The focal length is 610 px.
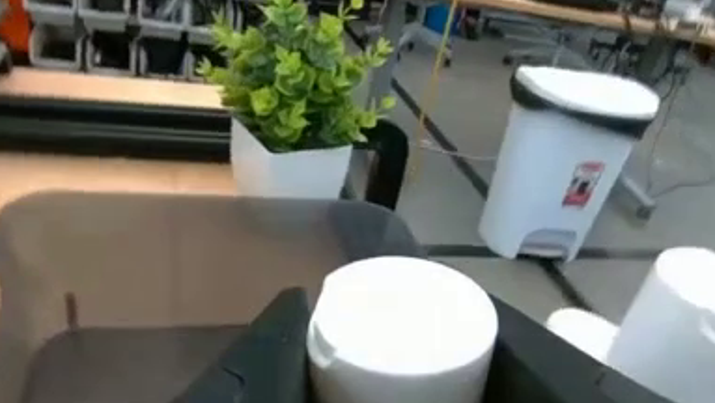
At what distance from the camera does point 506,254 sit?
2.08 metres

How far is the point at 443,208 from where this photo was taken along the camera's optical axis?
229.4 centimetres

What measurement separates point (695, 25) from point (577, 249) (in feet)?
3.10

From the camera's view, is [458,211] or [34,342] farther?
[458,211]

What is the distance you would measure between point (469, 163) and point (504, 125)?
60.5cm

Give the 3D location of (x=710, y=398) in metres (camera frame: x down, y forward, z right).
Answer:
(0.037, 0.114, 0.066)

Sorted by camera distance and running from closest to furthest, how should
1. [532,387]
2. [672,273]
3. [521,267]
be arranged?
[532,387]
[672,273]
[521,267]

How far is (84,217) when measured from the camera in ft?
0.93

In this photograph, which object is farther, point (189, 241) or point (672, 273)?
point (189, 241)

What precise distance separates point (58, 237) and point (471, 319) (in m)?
0.25

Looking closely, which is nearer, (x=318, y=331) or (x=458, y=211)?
(x=318, y=331)

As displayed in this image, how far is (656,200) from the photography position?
2773mm

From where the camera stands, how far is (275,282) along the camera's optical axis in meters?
0.34

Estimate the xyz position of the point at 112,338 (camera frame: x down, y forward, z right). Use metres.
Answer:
(0.073, 0.314, -0.130)

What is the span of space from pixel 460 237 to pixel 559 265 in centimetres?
35.1

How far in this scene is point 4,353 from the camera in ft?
0.82

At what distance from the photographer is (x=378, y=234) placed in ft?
1.04

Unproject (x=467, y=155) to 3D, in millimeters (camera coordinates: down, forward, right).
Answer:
(-206, 2757, 496)

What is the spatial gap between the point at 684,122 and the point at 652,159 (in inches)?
35.35

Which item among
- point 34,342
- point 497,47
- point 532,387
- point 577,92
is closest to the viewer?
point 532,387

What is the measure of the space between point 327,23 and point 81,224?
7.14 inches

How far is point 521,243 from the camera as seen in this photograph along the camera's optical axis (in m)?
2.04

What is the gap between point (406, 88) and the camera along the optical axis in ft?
11.25
